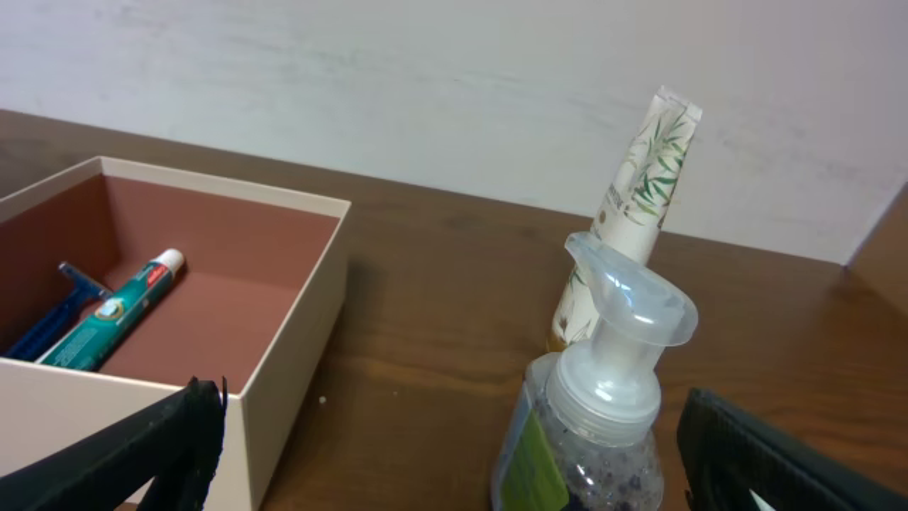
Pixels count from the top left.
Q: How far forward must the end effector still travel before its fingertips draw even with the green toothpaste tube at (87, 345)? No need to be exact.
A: 16 centimeters
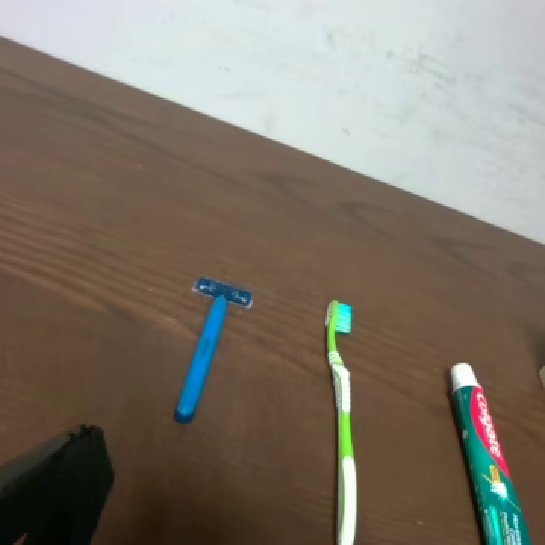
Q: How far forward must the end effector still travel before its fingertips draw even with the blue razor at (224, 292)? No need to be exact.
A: 24 centimeters
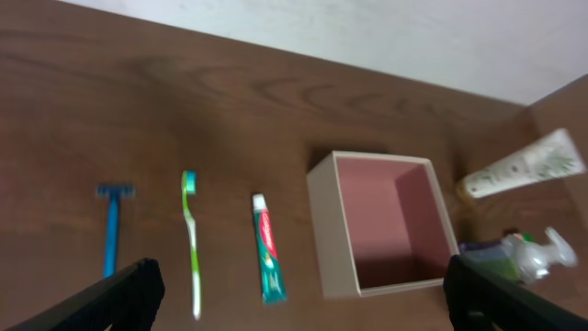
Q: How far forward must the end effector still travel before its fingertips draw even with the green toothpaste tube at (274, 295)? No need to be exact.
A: 21 centimeters
